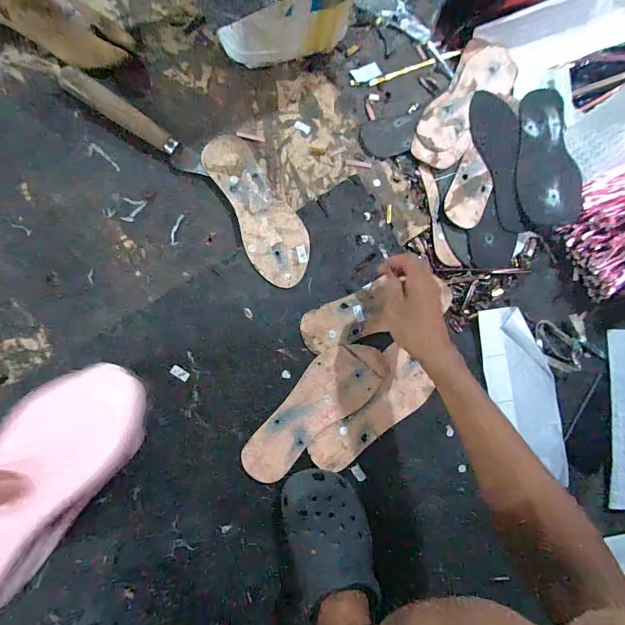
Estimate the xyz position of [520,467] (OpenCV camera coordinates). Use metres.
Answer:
(0.203, 0.152, 0.339)

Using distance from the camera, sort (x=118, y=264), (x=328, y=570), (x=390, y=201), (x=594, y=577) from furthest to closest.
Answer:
(x=390, y=201)
(x=118, y=264)
(x=328, y=570)
(x=594, y=577)

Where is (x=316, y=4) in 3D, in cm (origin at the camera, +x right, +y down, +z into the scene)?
(0.5, -40.5, 45.6)

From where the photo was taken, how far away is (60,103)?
46.6 cm

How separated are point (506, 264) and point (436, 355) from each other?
273 mm

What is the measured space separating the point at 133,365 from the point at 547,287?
64.2cm

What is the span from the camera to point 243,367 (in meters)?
0.487

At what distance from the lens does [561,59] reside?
1.970 ft

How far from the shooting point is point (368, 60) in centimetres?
56.1

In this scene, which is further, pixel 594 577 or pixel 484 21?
pixel 484 21

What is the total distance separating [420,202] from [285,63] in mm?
296

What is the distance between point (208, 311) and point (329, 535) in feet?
1.089

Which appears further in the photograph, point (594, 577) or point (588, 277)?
point (588, 277)

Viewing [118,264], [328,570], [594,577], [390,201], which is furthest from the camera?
[390,201]

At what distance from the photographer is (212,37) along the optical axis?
1.697 feet

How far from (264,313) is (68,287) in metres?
0.261

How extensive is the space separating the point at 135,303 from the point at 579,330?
0.685 m

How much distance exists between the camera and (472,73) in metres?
0.582

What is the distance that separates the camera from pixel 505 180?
0.566 m

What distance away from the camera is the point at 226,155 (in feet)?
1.617

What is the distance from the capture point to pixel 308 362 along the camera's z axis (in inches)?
19.36

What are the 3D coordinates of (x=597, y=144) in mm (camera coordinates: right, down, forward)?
(439, -259, 536)

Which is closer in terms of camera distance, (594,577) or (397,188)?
(594,577)
